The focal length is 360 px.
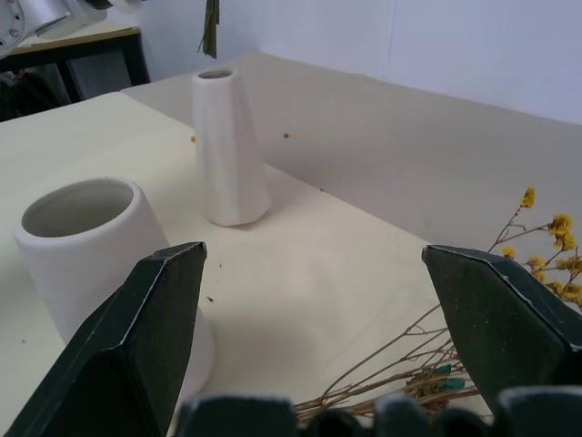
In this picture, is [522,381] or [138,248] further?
[138,248]

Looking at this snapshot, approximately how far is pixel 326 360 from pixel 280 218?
0.174m

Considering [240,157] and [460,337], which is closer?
[460,337]

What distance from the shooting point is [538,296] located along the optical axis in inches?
2.59

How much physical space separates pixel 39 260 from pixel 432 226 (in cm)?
33.6

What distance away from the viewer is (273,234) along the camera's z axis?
14.61 inches

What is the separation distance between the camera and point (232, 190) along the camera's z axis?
13.77 inches

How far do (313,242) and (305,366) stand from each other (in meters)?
0.135

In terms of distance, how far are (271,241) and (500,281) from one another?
29.7 centimetres

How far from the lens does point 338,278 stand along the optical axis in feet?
1.043

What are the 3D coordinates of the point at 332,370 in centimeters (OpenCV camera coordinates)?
(3.1, 10.4, 24.7)

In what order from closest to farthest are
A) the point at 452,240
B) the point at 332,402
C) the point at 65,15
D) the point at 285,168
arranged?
the point at 332,402
the point at 65,15
the point at 452,240
the point at 285,168

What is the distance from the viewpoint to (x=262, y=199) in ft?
1.221

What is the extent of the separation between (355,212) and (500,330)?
325mm

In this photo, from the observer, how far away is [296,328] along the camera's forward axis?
0.276 meters

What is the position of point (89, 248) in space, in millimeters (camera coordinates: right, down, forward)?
(-85, 13, 153)

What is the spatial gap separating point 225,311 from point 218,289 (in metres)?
0.029

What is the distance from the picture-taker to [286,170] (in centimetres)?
46.7

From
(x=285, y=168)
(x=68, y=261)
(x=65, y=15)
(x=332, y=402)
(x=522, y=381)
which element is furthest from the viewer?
(x=285, y=168)

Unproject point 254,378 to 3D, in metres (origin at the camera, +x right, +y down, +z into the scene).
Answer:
(-0.023, 0.109, 0.244)

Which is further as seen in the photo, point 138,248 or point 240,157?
point 240,157

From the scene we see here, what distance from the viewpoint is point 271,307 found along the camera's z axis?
0.963ft

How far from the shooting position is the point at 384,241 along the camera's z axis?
354 mm
